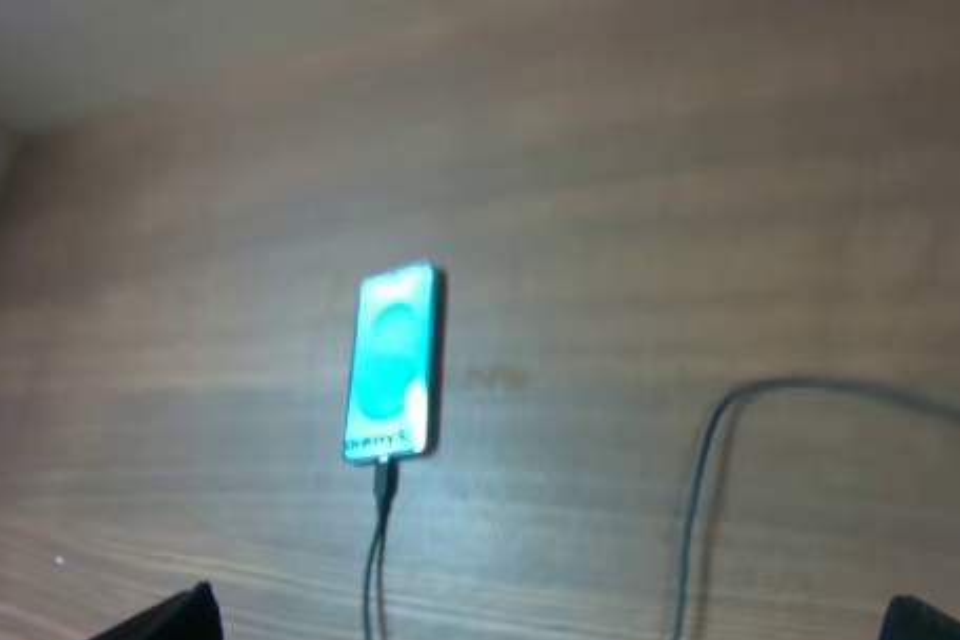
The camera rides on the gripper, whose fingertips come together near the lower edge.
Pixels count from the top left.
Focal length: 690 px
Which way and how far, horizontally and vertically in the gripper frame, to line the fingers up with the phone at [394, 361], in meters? 0.113 m left; 0.121 m down
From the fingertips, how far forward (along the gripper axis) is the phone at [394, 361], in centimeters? ~37.5 cm
